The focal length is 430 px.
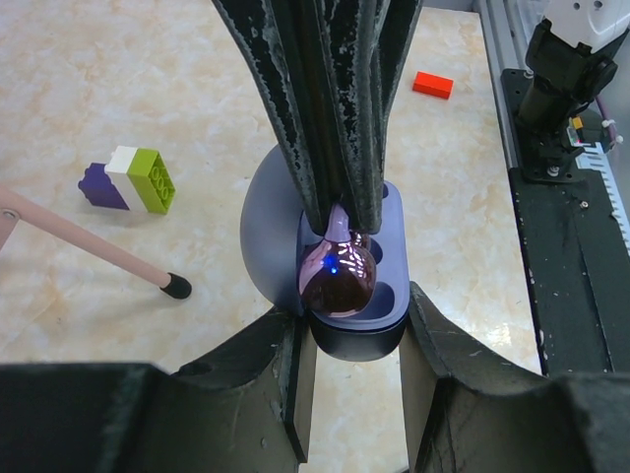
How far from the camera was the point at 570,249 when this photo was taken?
0.432 m

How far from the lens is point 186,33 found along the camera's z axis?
61.4 centimetres

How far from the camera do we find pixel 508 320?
1.301 ft

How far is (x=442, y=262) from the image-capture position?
429 millimetres

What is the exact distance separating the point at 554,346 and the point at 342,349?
359 millimetres

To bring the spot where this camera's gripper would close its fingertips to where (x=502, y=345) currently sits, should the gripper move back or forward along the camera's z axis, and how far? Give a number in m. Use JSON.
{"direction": "forward", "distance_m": 0.236}

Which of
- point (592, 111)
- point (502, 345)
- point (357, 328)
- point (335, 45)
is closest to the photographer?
point (335, 45)

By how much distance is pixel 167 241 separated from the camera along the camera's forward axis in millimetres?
441

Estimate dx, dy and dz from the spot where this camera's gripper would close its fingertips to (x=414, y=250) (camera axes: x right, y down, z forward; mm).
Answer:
(90, -5, 288)

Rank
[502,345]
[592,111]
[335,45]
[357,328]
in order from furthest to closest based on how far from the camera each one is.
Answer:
1. [592,111]
2. [502,345]
3. [357,328]
4. [335,45]

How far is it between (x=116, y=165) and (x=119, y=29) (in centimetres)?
31.7

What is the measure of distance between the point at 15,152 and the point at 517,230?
563 millimetres

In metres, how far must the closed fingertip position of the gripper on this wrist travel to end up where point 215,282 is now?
0.293

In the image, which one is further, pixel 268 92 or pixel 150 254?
pixel 150 254

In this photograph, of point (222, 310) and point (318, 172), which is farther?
point (222, 310)

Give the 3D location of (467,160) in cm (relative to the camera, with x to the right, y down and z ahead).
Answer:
(18.4, -9.3, 50.0)

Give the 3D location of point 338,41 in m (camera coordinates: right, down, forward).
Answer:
(0.004, -0.032, 0.069)

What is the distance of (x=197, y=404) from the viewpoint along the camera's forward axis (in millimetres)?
42

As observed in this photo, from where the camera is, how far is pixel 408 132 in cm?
52.1

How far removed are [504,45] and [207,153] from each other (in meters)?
0.466

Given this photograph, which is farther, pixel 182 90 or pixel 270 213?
pixel 182 90

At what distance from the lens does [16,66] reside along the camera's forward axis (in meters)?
0.572

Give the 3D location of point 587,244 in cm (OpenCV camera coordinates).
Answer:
(29.5, 0.9, 43.3)

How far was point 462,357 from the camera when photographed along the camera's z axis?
0.261 ft

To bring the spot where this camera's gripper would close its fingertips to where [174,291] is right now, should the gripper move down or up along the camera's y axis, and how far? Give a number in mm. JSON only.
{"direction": "down", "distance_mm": 30}

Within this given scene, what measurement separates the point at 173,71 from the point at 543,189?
48.8 centimetres

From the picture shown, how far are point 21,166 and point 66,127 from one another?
0.065 metres
